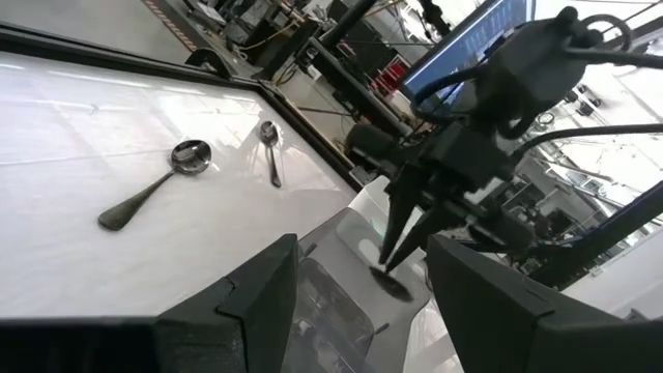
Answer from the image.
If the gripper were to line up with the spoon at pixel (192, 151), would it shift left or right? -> left
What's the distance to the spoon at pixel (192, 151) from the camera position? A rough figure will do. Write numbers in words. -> fifteen inches
